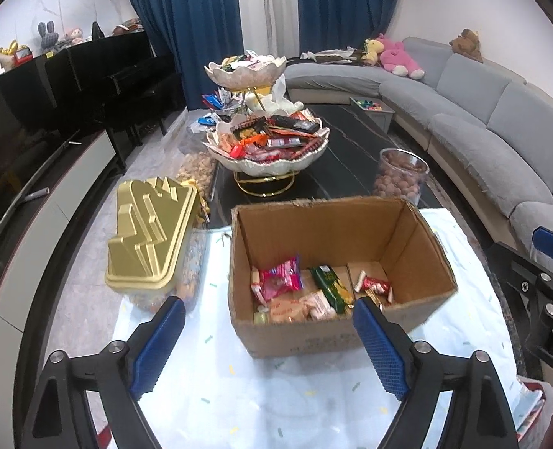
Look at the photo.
**Question:** Is point (380, 181) further back in the scene than point (242, 358)?
**Answer:** Yes.

**Question:** camera distance: point (141, 213) less than point (232, 268)?
**Answer:** No.

**Question:** If I'm looking through this camera, how far away is point (178, 366)?
**Answer:** Maybe 28.1 centimeters.

**Question:** What's the distance between point (380, 181) and point (317, 72)?
**Answer:** Somewhere around 160.8 centimeters.

**Question:** Point (317, 72) is how far from the camera?
**Answer:** Close to 155.3 centimeters.

**Question:** Compute the depth of point (412, 198) in camera coordinates.
**Answer:** About 38.0 centimeters from the camera.

**Question:** need distance point (141, 213) to point (232, 268)
**Answer:** Straight line: 16.4 centimeters.

